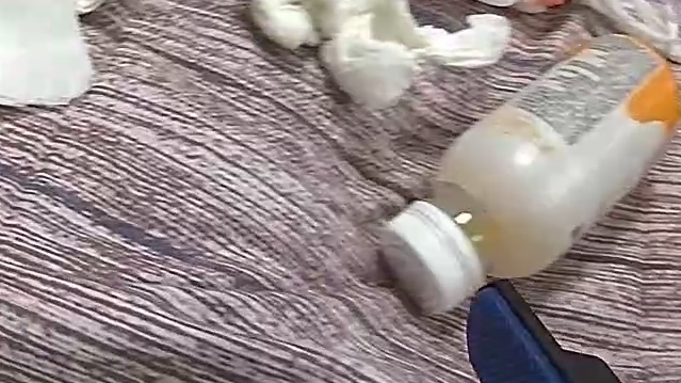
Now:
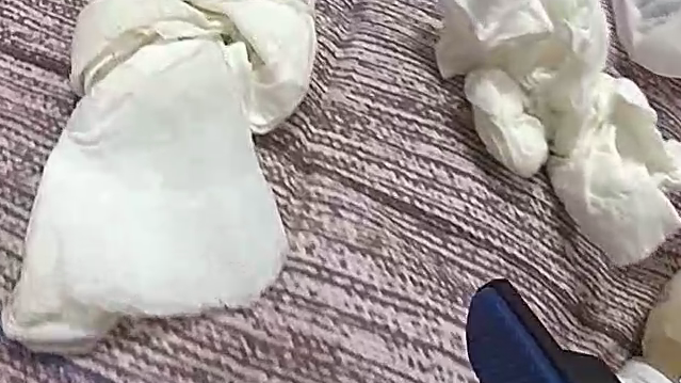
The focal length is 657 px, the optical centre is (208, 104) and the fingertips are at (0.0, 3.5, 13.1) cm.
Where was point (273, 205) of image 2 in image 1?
[87, 54]
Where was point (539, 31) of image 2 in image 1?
out of view
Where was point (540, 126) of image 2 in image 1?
[305, 14]
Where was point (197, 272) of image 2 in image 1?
[27, 86]
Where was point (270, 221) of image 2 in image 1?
[83, 61]
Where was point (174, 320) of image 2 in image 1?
[7, 110]
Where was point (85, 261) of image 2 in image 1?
out of view
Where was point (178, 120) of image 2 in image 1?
[27, 3]
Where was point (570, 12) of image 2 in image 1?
out of view
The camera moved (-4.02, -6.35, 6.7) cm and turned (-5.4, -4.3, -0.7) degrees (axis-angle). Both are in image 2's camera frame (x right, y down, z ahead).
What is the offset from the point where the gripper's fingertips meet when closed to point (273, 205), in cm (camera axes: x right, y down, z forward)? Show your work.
In image 1: (87, 54)
Lens distortion: small
Corrected for the turn = (87, 54) rotated by (5.4, 4.3, 0.7) degrees = (137, -9)
Shift in y = -9 - 205 = -214 px
Pixels from centre = -9 - 104 = -113 px
Depth = (focal length * move down - pixels from centre * move ahead) / shift = (657 * (-6.35) - (-113) * 6.7) / (-214) = (-4171.95 - (-757.1)) / (-214) = -3414.85 / (-214) = 16.0 cm
Right of the camera = (x - centre x) * depth / focal length = (273 - 208) * 16.0 / 657 = 1.6 cm
Down from the camera = (y - centre y) * depth / focal length = (205 - 104) * 16.0 / 657 = 2.5 cm
Offset = (right, down, depth) - fingertips = (1.6, 2.5, 16.0) - (0.0, 3.5, 13.1) = (1.6, -1.0, 2.9) cm
Between the fingers? no
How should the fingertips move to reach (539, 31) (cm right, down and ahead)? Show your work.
In image 1: out of view, so can't triangulate
Depth ~ 16.0 cm
Right of the camera ~ 8.9 cm
Down from the camera ~ -2.0 cm
Offset = (right, down, depth) - fingertips = (8.9, -2.0, 16.0) - (0.0, 3.5, 13.1) = (8.9, -5.5, 2.9) cm
Between the fingers? no
